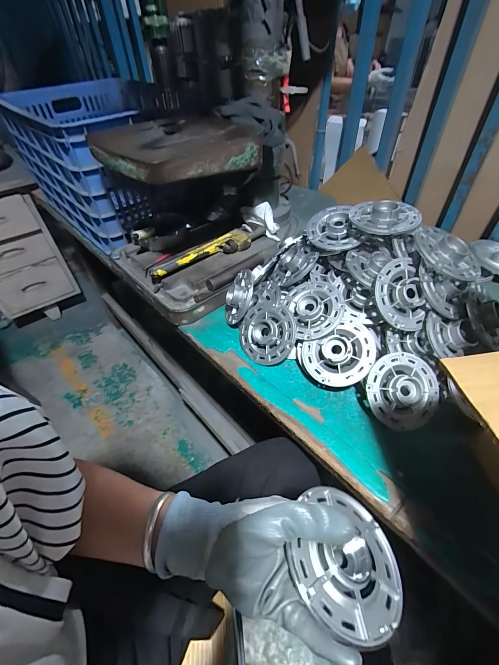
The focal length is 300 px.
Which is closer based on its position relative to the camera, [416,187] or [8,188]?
[416,187]

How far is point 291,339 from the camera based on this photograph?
1.640 ft

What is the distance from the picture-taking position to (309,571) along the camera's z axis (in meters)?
0.238

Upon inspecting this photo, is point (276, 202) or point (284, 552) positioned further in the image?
point (276, 202)

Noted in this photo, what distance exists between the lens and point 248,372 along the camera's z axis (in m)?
0.526

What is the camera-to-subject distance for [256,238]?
2.376 ft

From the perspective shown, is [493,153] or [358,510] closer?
[358,510]

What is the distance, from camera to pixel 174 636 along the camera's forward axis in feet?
1.128

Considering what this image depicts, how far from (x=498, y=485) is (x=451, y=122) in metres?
0.834

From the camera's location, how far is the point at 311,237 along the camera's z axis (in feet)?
1.755

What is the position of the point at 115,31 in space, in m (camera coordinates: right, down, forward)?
(-0.776, -1.748, 1.739)

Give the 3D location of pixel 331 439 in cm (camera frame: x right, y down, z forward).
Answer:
(11.8, 15.4, 43.1)

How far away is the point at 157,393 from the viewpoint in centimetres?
133.2

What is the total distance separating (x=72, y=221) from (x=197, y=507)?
3.320 feet

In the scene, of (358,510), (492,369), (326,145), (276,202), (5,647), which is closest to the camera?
(5,647)

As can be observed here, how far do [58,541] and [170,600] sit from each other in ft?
0.717

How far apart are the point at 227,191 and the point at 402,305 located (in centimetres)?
58.8

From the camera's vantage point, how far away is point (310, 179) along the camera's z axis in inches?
42.70

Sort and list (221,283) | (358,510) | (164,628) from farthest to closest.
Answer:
(221,283)
(164,628)
(358,510)

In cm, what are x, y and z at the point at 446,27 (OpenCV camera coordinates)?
(43.1, -66.5, 65.5)

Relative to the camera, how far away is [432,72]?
71.6 cm

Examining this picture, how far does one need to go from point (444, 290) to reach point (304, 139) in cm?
80.5

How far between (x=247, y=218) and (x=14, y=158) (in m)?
1.412
